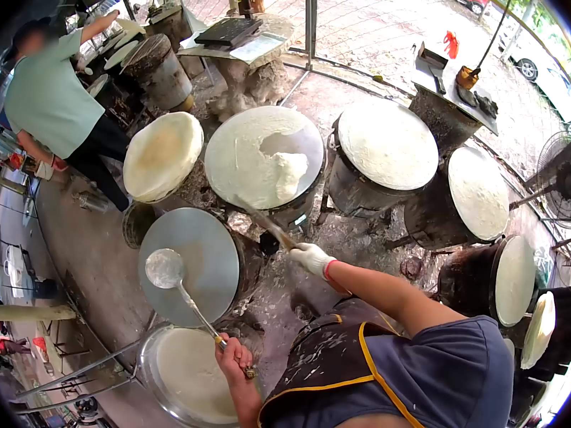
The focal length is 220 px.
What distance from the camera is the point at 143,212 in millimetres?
1180

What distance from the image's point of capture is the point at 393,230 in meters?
1.441

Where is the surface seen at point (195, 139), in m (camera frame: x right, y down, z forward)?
(-0.327, -0.270, 0.714)

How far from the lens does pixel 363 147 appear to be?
680 mm

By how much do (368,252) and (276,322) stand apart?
0.779m

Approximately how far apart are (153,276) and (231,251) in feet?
0.831

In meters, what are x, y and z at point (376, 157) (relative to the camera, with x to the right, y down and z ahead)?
(0.302, -0.191, 0.670)

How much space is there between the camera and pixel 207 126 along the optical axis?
1864 mm

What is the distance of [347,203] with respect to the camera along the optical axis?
1.014 meters

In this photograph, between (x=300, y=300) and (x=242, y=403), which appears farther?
(x=300, y=300)

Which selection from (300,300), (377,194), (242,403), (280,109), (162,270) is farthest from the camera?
(300,300)

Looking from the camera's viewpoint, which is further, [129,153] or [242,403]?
[129,153]

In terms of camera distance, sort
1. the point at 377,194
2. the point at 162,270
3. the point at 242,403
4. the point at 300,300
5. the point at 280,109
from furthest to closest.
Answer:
1. the point at 300,300
2. the point at 377,194
3. the point at 280,109
4. the point at 162,270
5. the point at 242,403

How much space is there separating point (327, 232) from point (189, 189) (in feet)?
3.022

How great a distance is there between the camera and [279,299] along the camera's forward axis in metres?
1.366

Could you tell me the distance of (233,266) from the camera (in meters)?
0.621

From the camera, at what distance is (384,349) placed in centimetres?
23.9

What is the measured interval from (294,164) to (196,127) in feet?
1.338

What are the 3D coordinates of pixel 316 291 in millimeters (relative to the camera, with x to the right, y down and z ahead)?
(200, 501, 1348)

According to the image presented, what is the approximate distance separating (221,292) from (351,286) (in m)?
0.374

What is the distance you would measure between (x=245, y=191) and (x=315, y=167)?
8.99 inches

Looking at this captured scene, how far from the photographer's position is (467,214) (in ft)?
1.976
